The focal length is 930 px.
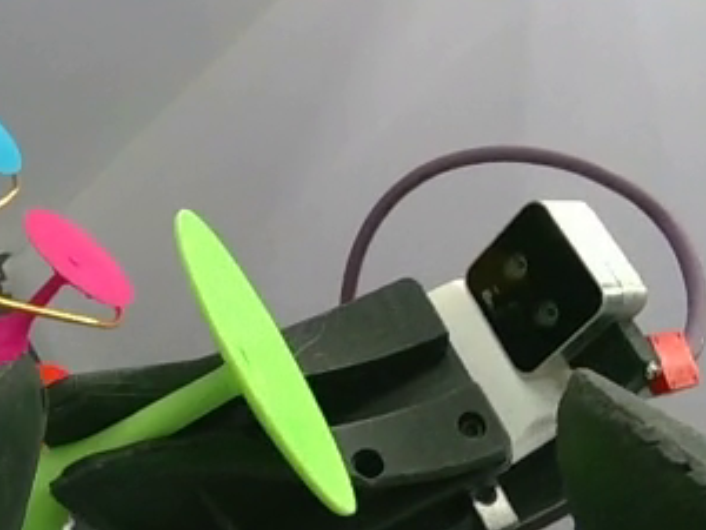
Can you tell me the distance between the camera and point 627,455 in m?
0.108

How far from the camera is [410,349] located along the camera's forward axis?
259mm

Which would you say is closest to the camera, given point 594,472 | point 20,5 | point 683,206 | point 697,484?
point 697,484

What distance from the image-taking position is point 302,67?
1084mm

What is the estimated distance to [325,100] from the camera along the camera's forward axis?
105.9 cm

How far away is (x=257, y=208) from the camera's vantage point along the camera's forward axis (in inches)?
42.07

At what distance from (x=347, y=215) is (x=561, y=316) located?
2.449ft

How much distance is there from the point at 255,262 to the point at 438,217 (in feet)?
0.736

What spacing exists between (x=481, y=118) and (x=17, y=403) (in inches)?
34.47

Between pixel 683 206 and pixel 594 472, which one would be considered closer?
pixel 594 472

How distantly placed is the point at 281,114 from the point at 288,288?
0.211 meters

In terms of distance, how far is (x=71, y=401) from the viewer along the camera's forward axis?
191 mm

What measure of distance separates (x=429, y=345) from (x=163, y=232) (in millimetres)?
899

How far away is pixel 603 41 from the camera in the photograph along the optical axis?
36.43 inches

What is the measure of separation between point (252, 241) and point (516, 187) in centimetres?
31.2

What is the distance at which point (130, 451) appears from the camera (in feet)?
0.632

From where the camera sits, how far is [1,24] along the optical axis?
3.076 ft

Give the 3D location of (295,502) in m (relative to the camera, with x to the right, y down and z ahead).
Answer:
(-0.014, 0.059, 0.228)

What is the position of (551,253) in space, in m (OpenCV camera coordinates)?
(0.059, -0.004, 0.277)

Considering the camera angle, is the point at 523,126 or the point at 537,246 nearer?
the point at 537,246

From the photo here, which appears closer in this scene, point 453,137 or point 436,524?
point 436,524

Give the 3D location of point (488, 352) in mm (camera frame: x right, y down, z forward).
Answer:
(41, 26, 285)

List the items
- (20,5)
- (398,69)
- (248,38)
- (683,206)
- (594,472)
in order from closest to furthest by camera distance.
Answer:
(594,472)
(683,206)
(20,5)
(398,69)
(248,38)
